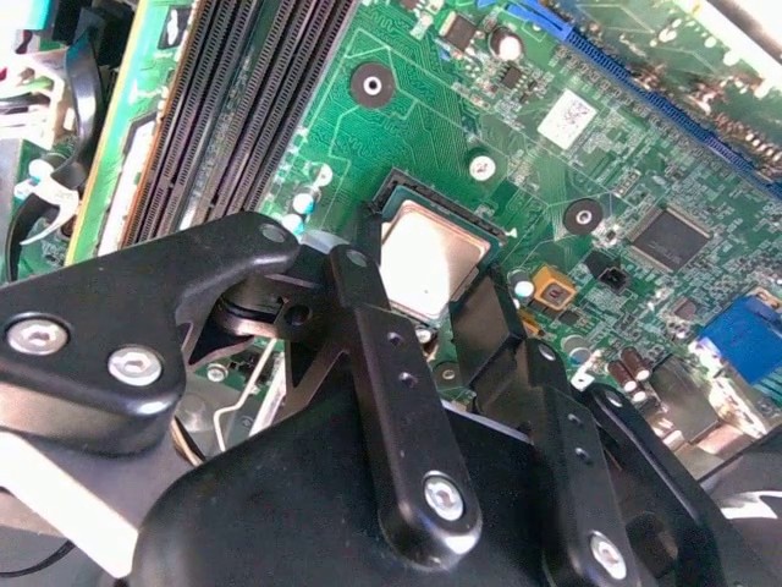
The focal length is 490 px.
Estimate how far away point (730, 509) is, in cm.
14.1
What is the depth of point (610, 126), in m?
0.136
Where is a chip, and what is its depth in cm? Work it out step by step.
Location: (666, 237)
Opposite edges: (652, 262), (685, 216)
Apparent size = sqrt((685 - 652)**2 + (262 - 216)**2) = 57 px
Real size ~ 1.7 cm
Depth = focal length * real size / apparent size = 490 * 1.7 / 57 = 14.6 cm
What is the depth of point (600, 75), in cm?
12.8
